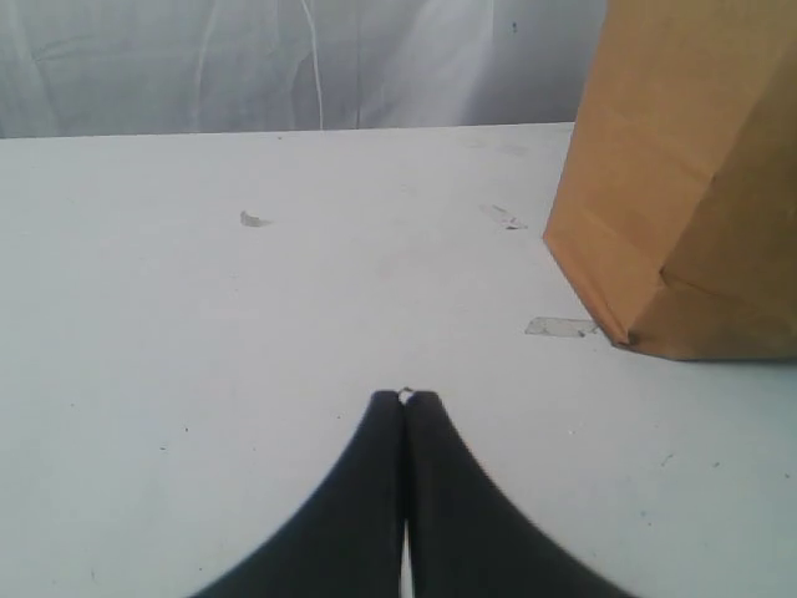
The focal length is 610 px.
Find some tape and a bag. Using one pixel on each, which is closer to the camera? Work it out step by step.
Tape: pixel (561, 327), depth ≈ 42.5 cm
Bag: pixel (685, 187), depth ≈ 34.1 cm
Compare the depths: 34.1 < 42.5
Closer to the camera: bag
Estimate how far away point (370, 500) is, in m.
0.078
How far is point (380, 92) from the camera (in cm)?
77.1
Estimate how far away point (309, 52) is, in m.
0.729
